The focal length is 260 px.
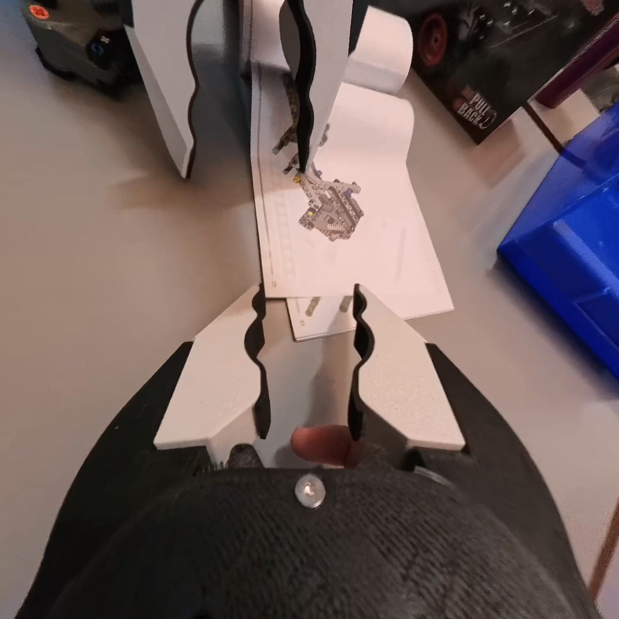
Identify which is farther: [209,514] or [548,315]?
[548,315]

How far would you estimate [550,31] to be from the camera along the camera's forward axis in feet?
0.631

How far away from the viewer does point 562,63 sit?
19.8 cm

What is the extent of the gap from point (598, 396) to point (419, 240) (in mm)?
207

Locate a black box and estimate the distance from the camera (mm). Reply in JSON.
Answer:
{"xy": [496, 53], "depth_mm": 218}

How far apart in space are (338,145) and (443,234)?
4.32 inches

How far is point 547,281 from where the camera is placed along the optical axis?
21.1cm

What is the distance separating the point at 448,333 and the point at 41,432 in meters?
0.231

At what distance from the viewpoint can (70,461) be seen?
0.361 feet

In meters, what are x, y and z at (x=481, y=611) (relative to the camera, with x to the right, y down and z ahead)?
(0.025, 0.043, 0.037)

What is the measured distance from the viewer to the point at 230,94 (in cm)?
18.6

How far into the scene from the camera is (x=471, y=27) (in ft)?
0.718

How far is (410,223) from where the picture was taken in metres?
0.205

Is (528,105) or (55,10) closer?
(55,10)

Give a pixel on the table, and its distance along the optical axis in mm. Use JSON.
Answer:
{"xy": [117, 268], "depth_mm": 135}

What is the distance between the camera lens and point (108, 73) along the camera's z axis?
14.1cm

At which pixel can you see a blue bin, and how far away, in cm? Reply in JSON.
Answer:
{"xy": [569, 241], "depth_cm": 17.8}

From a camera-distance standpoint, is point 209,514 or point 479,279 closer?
point 209,514

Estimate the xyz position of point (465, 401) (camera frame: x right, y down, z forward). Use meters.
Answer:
(0.043, 0.025, 0.071)

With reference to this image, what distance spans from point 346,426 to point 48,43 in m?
0.247
